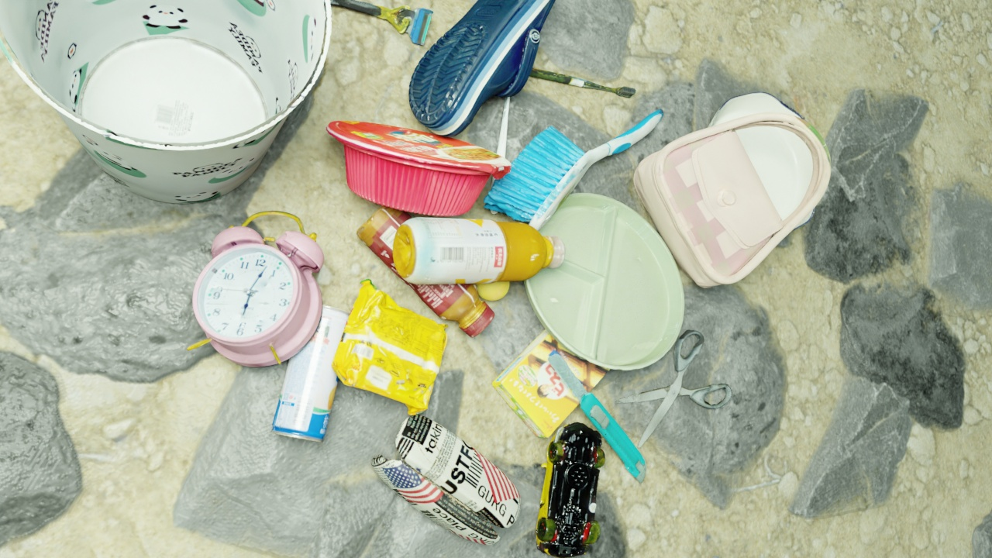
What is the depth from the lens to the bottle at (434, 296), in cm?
78.8
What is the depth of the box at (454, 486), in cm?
75.7
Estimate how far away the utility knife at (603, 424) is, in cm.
84.1
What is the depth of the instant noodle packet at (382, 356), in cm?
74.6
